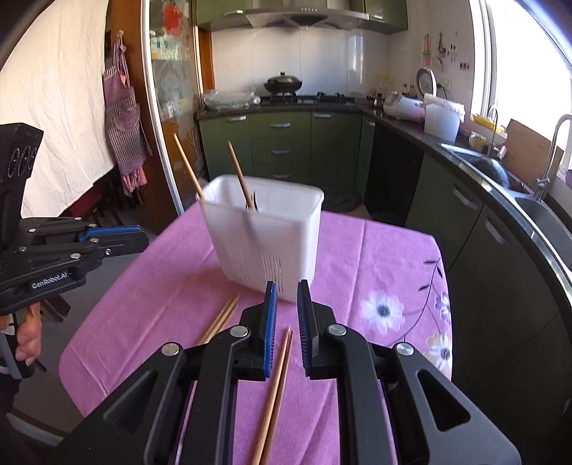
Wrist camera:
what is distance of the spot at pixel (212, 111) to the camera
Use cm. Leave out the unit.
149
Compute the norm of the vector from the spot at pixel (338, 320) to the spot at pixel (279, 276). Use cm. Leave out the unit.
11
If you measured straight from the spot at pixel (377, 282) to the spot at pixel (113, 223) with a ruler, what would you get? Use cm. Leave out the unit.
238
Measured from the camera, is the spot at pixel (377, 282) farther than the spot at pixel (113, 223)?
no
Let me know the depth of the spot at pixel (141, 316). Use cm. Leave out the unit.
29
